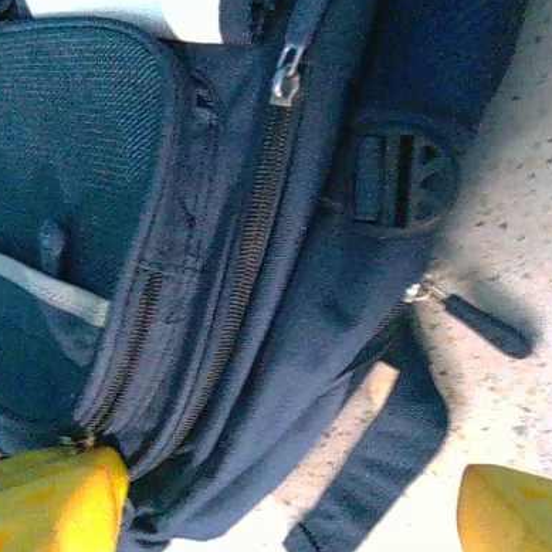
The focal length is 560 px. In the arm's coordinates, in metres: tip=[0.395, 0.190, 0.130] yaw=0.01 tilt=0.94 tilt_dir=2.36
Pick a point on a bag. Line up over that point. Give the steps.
Bag: pixel (176, 233)
Going straight down, the gripper lands at: (542, 433)
Error right in the image: about -0.072 m
Error up in the image: about 0.064 m
Image right, in the arm's axes = (cos(yaw), sin(yaw)) = (cos(0.01), sin(0.01)) = (1.000, 0.010)
Image up, in the arm's axes = (-sin(yaw), cos(yaw)) = (-0.010, 1.000)
Move = error right * image right + error up * image up = -0.072 * (1.000, 0.010) + 0.064 * (-0.010, 1.000) = (-0.073, 0.063) m
Goal = tip + move = (0.395, 0.190) + (-0.073, 0.063) = (0.322, 0.253) m
Distance to move = sqrt((-0.073)^2 + 0.063^2) = 0.096 m
Lined up before the move (within 0.02 m)? 0.096 >= 0.02, so no
